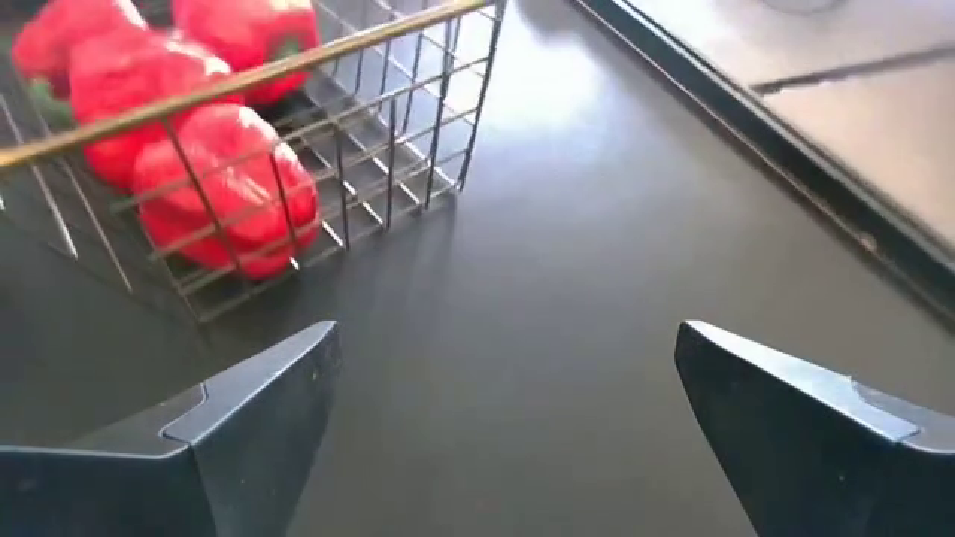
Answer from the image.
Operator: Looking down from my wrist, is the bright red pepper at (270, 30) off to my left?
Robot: yes
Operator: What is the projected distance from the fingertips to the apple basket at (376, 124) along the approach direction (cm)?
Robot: 23.8 cm along the approach axis.
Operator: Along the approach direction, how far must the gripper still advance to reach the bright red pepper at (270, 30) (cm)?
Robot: Close to 21.2 cm.
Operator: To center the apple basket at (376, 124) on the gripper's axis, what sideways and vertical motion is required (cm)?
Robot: The gripper should go 7.6 cm left and 2.9 cm up.
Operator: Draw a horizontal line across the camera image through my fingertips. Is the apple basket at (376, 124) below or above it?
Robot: The apple basket at (376, 124) appears above the fingertips in the camera image.
